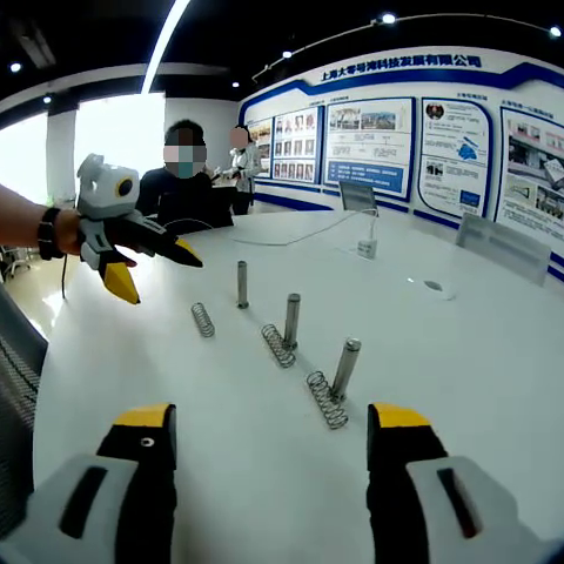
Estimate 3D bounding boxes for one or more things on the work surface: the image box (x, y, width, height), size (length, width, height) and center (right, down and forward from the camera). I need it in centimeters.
- metal pin: [331, 338, 30, 64]; [1.2, 0.8, 5.9]; [4.7, 6.9, 17.2] cm

